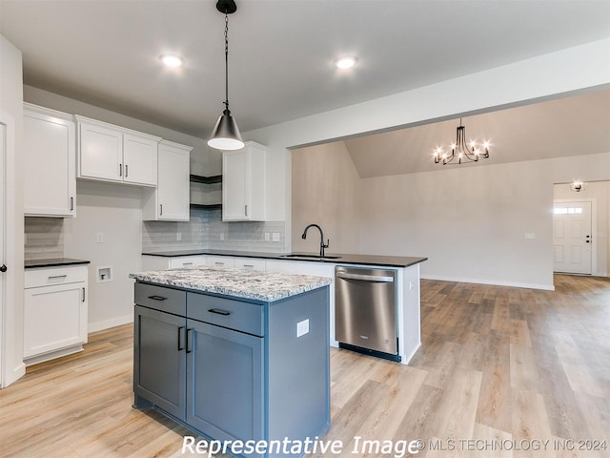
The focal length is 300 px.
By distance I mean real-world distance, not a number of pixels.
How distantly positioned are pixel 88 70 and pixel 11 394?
8.99 ft

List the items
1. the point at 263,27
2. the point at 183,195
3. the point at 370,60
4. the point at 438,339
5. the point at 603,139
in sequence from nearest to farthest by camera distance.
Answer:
the point at 263,27, the point at 370,60, the point at 438,339, the point at 183,195, the point at 603,139

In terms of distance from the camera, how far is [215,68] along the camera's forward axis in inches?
108

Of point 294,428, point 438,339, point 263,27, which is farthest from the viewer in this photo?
point 438,339

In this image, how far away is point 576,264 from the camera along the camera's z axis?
8008mm

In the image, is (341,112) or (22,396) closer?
(22,396)

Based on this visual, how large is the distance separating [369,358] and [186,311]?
1.94 metres

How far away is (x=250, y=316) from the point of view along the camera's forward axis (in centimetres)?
147

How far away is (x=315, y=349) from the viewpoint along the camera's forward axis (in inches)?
68.7

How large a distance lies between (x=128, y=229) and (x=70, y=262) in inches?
43.7

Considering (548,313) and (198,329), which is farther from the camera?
(548,313)

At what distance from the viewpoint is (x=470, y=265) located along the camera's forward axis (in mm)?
7023

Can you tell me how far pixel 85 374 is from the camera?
8.52ft

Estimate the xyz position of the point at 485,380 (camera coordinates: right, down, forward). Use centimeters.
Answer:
(147, 123, 248)

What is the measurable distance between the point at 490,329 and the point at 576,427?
6.42 ft

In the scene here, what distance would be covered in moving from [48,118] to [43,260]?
1403mm

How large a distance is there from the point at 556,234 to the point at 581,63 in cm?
776

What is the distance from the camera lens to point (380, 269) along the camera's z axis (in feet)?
9.30

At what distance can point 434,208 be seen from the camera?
24.7ft

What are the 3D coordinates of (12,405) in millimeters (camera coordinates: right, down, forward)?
(-2052, 1235, 2135)

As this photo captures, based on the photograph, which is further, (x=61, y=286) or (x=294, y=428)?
(x=61, y=286)

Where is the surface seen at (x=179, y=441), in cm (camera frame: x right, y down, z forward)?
(-73, 124, 178)

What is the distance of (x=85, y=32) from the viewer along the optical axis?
2.25m
